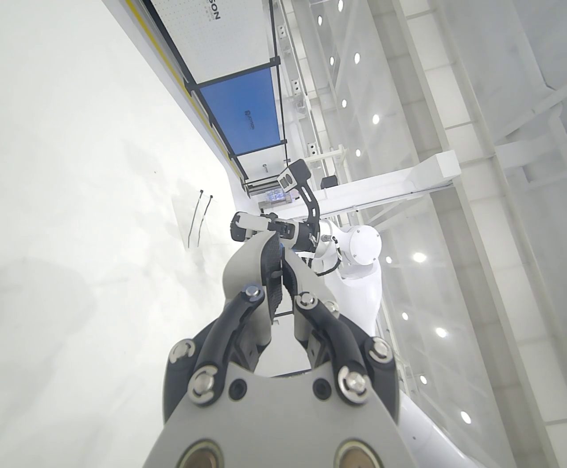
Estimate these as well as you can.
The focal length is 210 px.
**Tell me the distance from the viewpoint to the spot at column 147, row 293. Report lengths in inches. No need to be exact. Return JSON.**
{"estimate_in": 9}

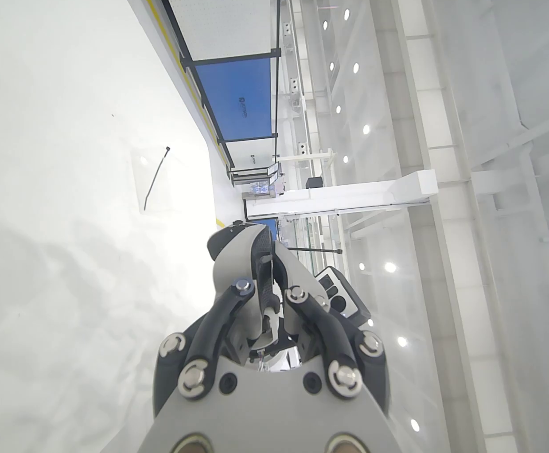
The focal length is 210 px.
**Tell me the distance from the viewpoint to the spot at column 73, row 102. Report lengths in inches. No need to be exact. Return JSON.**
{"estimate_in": 8}

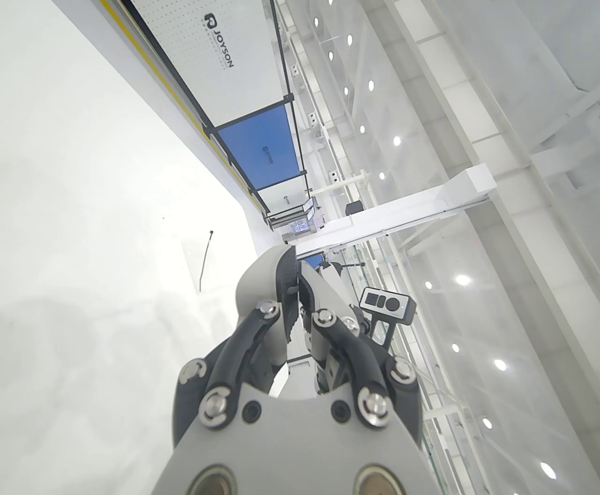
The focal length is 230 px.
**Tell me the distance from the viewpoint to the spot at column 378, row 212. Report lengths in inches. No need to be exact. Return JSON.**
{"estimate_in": 121}

